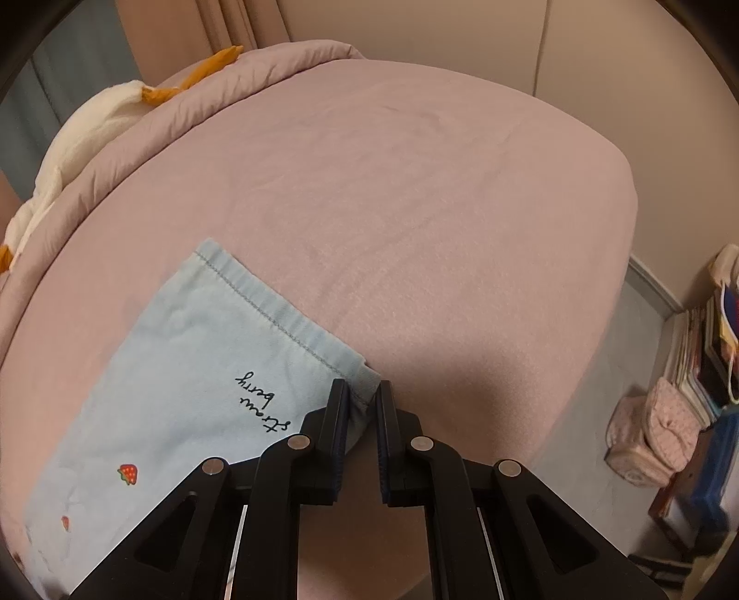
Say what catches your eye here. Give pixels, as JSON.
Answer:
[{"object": "books", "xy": [706, 351]}]

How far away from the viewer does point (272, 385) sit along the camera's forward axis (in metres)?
0.129

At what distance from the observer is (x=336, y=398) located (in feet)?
0.337

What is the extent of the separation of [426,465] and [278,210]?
7.43 inches

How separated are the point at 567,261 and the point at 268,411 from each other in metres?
0.189

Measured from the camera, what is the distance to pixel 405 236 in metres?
0.164

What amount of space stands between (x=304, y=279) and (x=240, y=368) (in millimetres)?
61

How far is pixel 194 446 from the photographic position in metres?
0.117

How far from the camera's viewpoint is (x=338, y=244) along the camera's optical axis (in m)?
0.167

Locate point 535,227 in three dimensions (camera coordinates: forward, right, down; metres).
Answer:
(0.158, 0.109, -0.058)

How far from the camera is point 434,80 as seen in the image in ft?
1.029

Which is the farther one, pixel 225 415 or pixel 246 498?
pixel 225 415

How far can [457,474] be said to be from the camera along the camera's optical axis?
0.205 ft

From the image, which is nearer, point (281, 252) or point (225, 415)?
point (225, 415)

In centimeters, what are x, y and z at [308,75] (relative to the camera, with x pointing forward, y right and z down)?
(42.2, -12.5, -49.8)

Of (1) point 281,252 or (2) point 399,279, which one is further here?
(1) point 281,252

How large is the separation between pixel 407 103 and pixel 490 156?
5.81 inches

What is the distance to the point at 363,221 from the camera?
174mm
